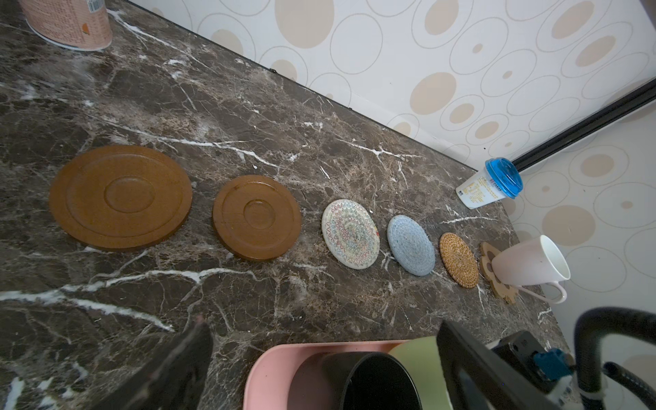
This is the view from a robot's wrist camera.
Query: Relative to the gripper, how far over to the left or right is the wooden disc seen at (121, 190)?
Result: 203 millimeters left
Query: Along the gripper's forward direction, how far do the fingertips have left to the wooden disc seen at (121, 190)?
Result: 149 millimeters
